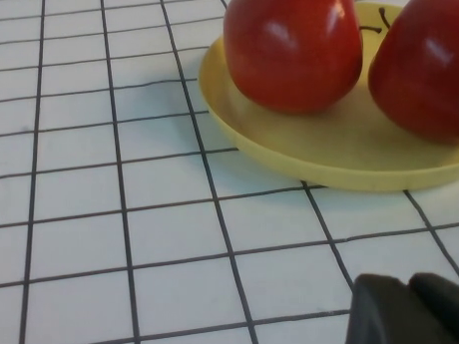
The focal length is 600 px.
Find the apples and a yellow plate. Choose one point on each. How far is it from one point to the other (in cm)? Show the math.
Apples: at (290, 34), depth ≈ 30.9 cm
Yellow plate: at (330, 154), depth ≈ 33.1 cm
Difference across the image ≈ 6.5 cm
Depth difference = 33.1 - 30.9 = 2.2 cm
Straight-line distance = √(difference across the image² + depth difference²) = √(6.5² + 2.2²) = 6.9 cm
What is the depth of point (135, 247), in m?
0.290
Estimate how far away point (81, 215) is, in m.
0.309
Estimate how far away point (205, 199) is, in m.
0.311
